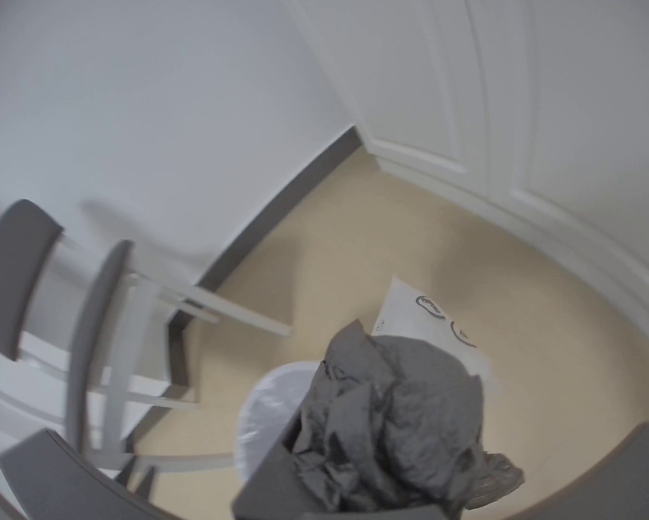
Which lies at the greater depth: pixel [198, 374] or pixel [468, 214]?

Pixel [198, 374].

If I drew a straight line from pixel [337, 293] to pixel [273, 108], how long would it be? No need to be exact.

61 centimeters.

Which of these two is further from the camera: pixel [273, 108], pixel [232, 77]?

Pixel [273, 108].

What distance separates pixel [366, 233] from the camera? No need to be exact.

60 centimeters.

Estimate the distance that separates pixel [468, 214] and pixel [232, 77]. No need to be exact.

75 centimeters.

